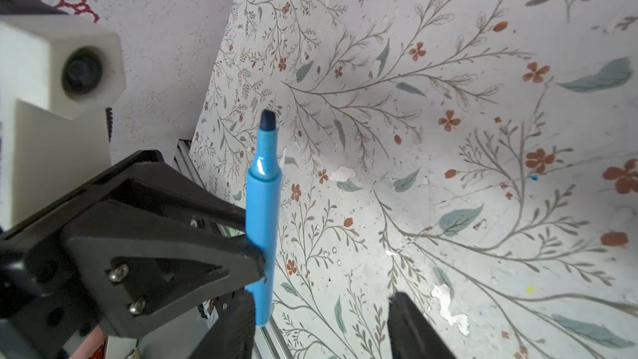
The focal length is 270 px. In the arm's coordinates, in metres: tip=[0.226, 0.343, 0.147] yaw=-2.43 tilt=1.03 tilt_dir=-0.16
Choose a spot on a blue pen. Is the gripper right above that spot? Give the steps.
Blue pen: pixel (264, 173)
Going straight down, the gripper lands at: (457, 268)
Gap right in the picture ≈ -0.018 m
Gap up in the picture ≈ 0.045 m
Picture right, in the arm's axes = (cos(yaw), sin(yaw)) = (cos(-2.43), sin(-2.43)) = (-0.757, -0.653)
Picture up, in the arm's axes = (-sin(yaw), cos(yaw)) = (0.653, -0.757)
Move = gap right * picture right + gap up * picture up = -0.018 * (-0.757, -0.653) + 0.045 * (0.653, -0.757) = (0.043, -0.022) m
Target = tip + move = (0.226, 0.343) + (0.043, -0.022) = (0.269, 0.321) m
Length of the move = sqrt(0.043^2 + (-0.022)^2) = 0.048 m
Lined up (within 0.02 m)? 0.048 >= 0.02, so no
